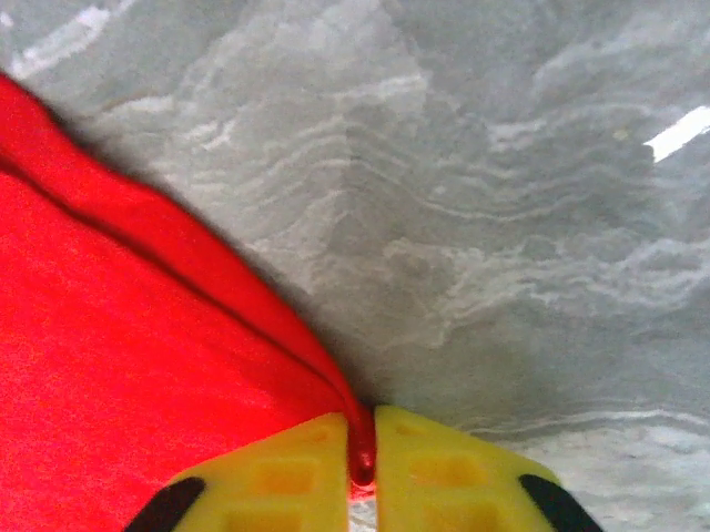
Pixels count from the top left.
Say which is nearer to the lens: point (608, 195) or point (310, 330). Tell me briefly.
Checking point (608, 195) against point (310, 330), the one with less depth is point (608, 195).
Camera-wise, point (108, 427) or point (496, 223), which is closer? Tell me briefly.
Looking at point (108, 427) and point (496, 223), what sits nearer the lens is point (496, 223).
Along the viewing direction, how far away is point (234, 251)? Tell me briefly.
The estimated depth of point (234, 251) from the camera is 3.1 inches.
